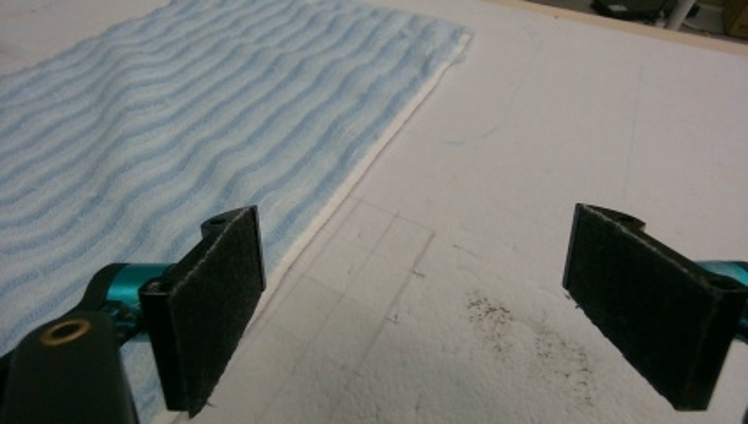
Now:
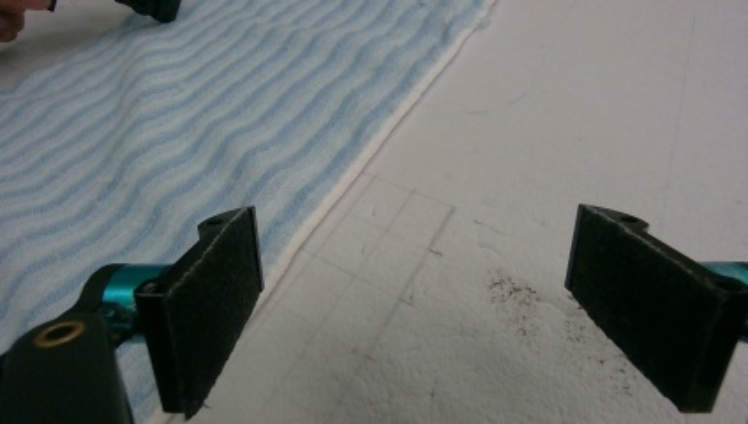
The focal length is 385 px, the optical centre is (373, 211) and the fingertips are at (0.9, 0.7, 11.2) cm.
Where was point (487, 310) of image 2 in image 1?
[466, 328]
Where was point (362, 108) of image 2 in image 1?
[348, 134]
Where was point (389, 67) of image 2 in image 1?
[373, 94]
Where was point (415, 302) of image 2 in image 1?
[400, 321]
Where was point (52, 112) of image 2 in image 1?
[26, 121]
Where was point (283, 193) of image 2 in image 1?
[273, 214]
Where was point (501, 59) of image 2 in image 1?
[476, 93]
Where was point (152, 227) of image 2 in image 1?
[139, 244]
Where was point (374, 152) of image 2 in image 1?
[360, 177]
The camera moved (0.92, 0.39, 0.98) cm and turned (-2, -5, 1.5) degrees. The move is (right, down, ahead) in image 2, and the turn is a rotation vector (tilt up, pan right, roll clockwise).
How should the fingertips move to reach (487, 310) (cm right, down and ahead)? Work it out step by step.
Same point in image 1: (466, 328)
Lens distortion: small
With the camera's turn undone = (466, 328) rotated by (2, 5, -1.5) degrees = (504, 313)
Parallax in x = 504 - 487 = 17 px
Pixels from centre = 504 - 373 = 131 px
Depth = (focal length * move right - pixels from centre * move ahead) / parallax = (385 * 0.92 - 131 * 0.98) / 17 = (354.2 - 128.38) / 17 = 225.82 / 17 = 13.3 cm
Right of the camera = (x - centre x) * depth / focal length = (487 - 373) * 13.3 / 385 = 3.9 cm
Down from the camera = (y - centre y) * depth / focal length = (310 - 211) * 13.3 / 385 = 3.4 cm
Offset = (right, down, depth) - fingertips = (3.9, 3.4, 13.3) - (0.9, 0.7, 11.2) = (3.0, 2.7, 2.1) cm
Between the fingers? no
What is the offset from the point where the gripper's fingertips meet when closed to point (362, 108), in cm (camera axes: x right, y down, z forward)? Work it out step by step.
Same point in image 1: (348, 134)
Lens distortion: small
With the camera's turn undone = (348, 134) rotated by (2, 5, -1.5) degrees = (379, 120)
Parallax in x = 379 - 362 = 17 px
Pixels from centre = 379 - 373 = 6 px
Depth = (focal length * move right - pixels from centre * move ahead) / parallax = (385 * 0.92 - 6 * 0.98) / 17 = (354.2 - 5.88) / 17 = 348.32 / 17 = 20.5 cm
Right of the camera = (x - centre x) * depth / focal length = (362 - 373) * 20.5 / 385 = -0.6 cm
Down from the camera = (y - centre y) * depth / focal length = (108 - 211) * 20.5 / 385 = -5.5 cm
Offset = (right, down, depth) - fingertips = (-0.6, -5.5, 20.5) - (0.9, 0.7, 11.2) = (-1.5, -6.2, 9.3) cm
Between the fingers? no
